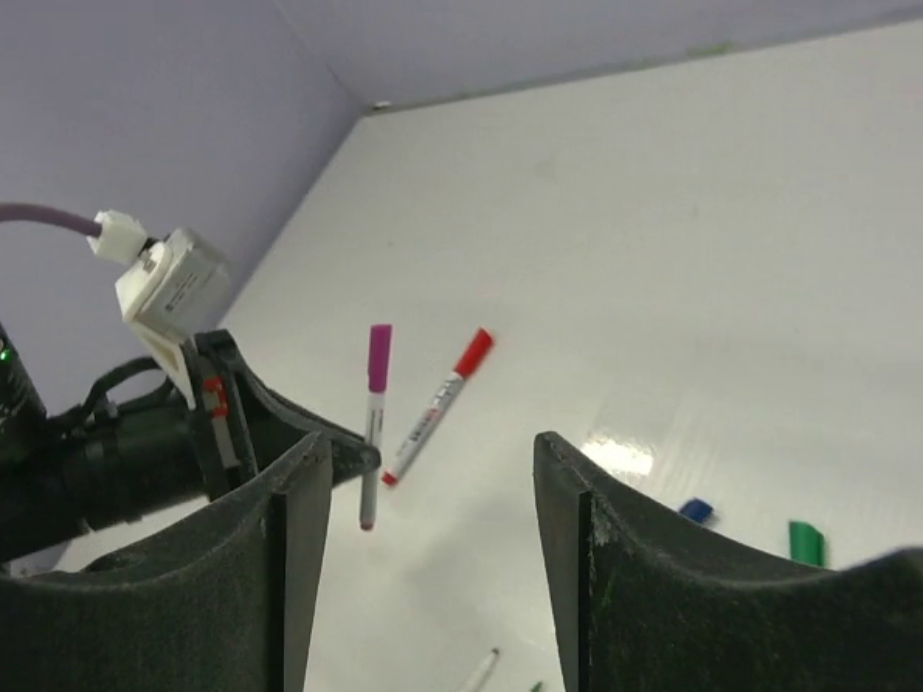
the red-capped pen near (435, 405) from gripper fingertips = 32.0 centimetres
